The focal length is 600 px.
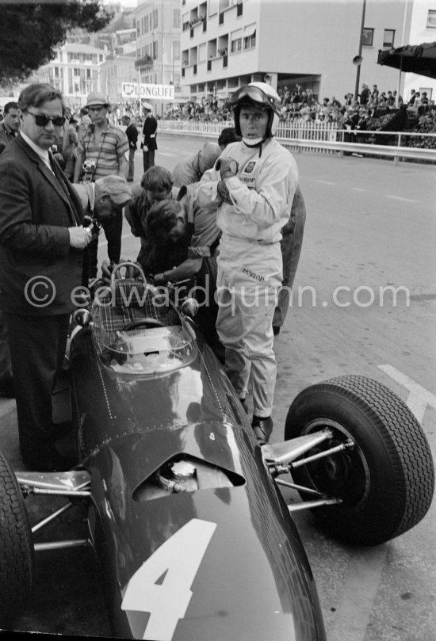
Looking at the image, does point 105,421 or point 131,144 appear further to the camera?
point 131,144

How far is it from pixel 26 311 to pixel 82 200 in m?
0.76

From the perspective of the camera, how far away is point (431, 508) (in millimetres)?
3047

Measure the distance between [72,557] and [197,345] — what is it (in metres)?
1.10

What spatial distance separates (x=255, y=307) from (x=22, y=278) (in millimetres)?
1330

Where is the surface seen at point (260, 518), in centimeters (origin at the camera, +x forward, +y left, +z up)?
(194, -14, -64)

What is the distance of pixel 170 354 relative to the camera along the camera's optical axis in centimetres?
269

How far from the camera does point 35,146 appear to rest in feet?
9.25

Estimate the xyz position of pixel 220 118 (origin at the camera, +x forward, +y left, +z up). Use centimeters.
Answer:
(3778, -18, 1277)

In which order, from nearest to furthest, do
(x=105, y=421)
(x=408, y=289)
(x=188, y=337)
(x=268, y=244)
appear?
(x=105, y=421)
(x=188, y=337)
(x=268, y=244)
(x=408, y=289)

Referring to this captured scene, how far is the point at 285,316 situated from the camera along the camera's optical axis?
222 inches

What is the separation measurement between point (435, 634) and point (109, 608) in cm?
126

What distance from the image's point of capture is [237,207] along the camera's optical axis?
323 centimetres

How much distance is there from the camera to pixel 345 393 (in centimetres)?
267

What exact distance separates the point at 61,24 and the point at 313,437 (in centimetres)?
2345

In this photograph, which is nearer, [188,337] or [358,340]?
[188,337]

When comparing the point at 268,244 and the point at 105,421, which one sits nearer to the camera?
the point at 105,421

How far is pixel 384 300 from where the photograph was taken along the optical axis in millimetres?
6273

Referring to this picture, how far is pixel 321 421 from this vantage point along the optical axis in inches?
108

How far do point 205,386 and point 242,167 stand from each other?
1.48 m

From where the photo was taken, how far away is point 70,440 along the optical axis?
3.58m

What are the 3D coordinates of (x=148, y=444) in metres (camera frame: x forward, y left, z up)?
(2.18, 0.25, -0.45)

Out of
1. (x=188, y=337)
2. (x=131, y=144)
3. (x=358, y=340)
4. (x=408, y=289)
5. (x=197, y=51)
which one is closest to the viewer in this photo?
(x=188, y=337)
